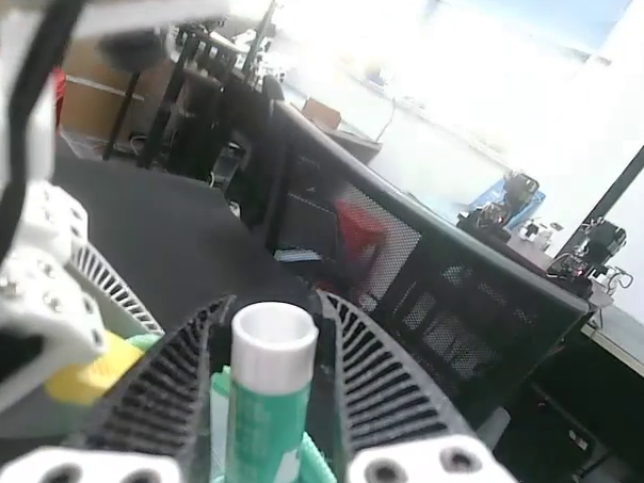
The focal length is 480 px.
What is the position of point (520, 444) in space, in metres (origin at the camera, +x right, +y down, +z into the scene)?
(0.645, 0.658, 1.604)

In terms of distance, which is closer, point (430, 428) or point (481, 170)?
point (430, 428)

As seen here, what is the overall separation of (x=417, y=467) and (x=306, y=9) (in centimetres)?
273.6

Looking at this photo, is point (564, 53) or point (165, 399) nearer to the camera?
point (165, 399)

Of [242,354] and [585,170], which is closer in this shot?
[242,354]

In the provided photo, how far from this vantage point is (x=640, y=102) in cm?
174.6

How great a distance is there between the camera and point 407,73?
2.281 meters

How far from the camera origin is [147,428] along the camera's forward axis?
84mm

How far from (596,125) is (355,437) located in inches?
81.65

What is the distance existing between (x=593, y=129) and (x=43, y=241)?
2.069 meters

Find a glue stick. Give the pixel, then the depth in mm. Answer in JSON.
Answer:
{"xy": [268, 409], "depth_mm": 115}

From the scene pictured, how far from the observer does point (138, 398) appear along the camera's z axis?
3.51 inches

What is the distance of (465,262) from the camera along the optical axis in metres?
0.622

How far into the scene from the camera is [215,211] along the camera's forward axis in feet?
2.368

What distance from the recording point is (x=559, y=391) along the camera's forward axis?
1.488 metres

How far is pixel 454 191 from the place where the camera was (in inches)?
85.09

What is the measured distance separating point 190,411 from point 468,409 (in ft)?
2.261

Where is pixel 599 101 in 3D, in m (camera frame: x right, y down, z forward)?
(1.033, -0.520, 1.831)
